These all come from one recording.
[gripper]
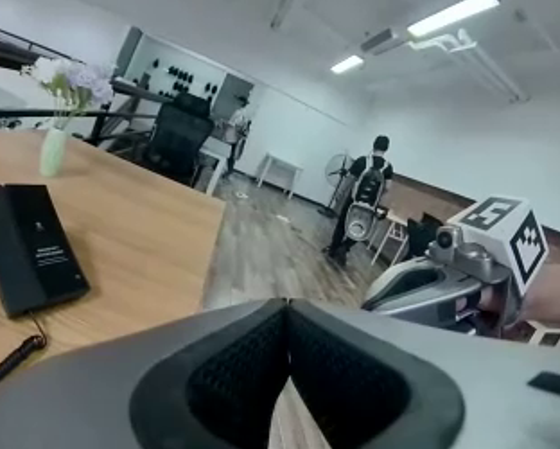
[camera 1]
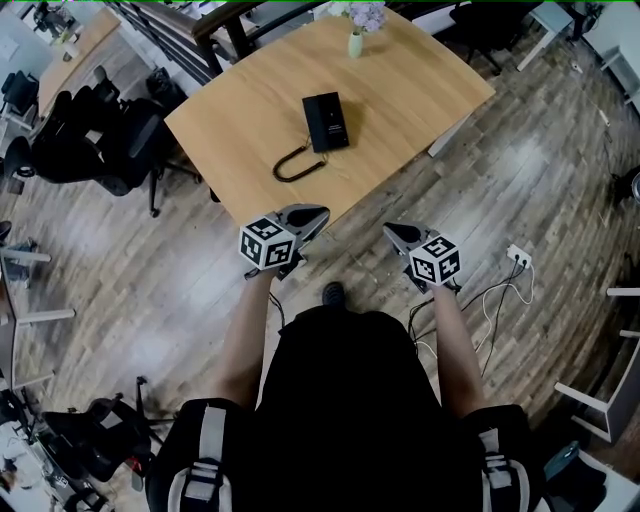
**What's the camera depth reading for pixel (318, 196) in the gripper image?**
5.86 m.

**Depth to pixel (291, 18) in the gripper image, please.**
4.01 m.

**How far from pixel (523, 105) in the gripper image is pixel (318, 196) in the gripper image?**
4.14 m.

